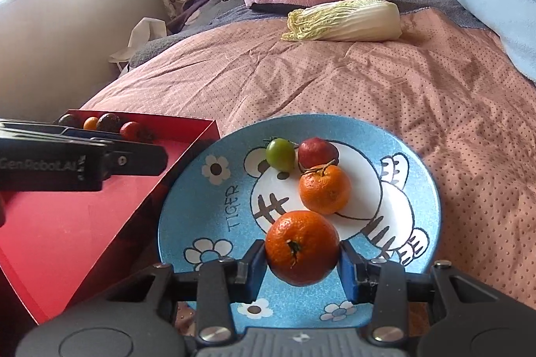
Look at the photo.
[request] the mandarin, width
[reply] Approximately 3.5 cm.
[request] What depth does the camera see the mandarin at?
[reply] Approximately 12.3 cm.
